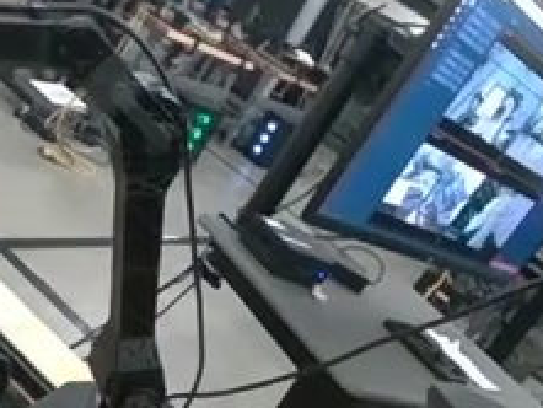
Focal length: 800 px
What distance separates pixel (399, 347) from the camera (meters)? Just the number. 1.283
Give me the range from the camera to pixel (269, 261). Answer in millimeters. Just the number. 1268
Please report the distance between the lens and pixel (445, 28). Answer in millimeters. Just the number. 1084
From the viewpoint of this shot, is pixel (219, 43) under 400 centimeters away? Nope
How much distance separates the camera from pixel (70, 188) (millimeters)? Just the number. 4005
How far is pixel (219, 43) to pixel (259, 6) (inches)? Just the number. 14.9
